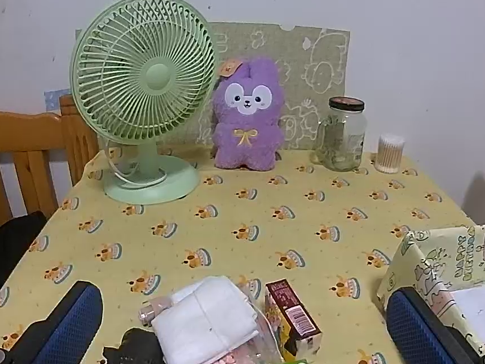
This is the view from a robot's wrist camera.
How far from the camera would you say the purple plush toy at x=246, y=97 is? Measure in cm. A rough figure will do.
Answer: From where the picture was taken, the purple plush toy at x=246, y=97 is about 65 cm away.
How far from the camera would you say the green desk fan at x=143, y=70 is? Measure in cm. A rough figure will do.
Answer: From where the picture was taken, the green desk fan at x=143, y=70 is about 42 cm away.
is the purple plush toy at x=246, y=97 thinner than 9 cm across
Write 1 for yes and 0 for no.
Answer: 0
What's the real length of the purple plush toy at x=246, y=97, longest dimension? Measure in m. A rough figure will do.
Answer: The length of the purple plush toy at x=246, y=97 is about 0.21 m.
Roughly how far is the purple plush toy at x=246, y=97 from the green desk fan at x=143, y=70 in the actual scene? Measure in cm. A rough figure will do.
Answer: In the real scene, the purple plush toy at x=246, y=97 and the green desk fan at x=143, y=70 are separated by 27 cm, point to point.
